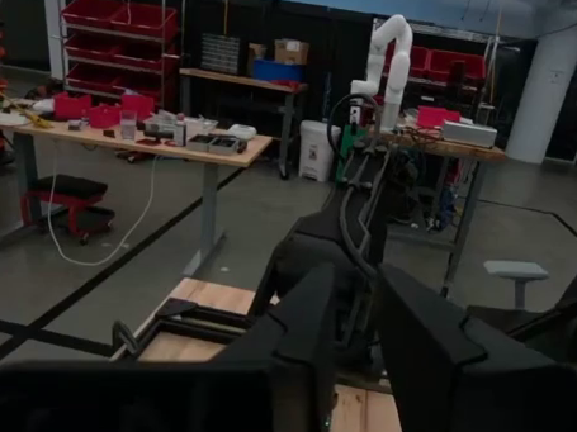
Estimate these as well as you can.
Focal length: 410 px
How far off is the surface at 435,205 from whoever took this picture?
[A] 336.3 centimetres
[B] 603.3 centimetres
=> [A] 336.3 centimetres
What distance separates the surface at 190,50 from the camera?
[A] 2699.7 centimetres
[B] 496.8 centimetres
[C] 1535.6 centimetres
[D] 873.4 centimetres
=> [B] 496.8 centimetres
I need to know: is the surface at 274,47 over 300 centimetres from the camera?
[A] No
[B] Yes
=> [B] Yes
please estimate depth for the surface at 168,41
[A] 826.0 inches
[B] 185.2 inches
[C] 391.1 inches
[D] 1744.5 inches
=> [B] 185.2 inches
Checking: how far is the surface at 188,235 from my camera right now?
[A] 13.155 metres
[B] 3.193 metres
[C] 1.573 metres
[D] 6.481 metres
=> [B] 3.193 metres
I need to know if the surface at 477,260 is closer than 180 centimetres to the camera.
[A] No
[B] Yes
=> [A] No
